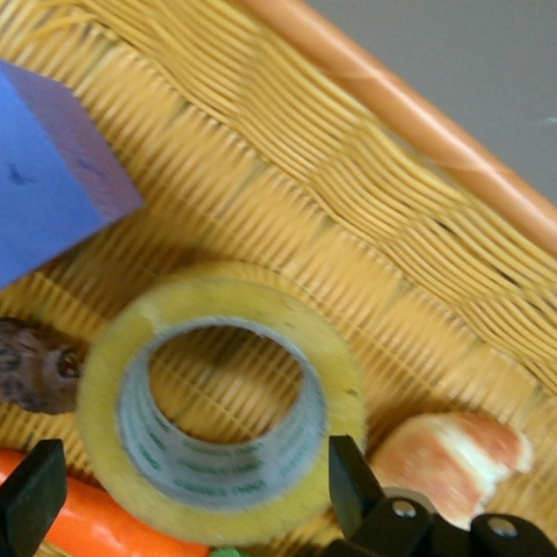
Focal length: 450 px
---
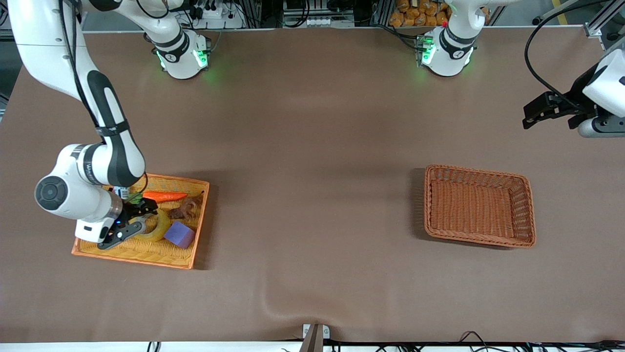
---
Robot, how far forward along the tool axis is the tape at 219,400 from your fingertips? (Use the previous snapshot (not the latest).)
About 0.056 metres
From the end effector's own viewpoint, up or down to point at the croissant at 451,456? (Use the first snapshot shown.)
Down
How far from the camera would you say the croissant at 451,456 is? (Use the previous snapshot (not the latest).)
About 0.187 metres
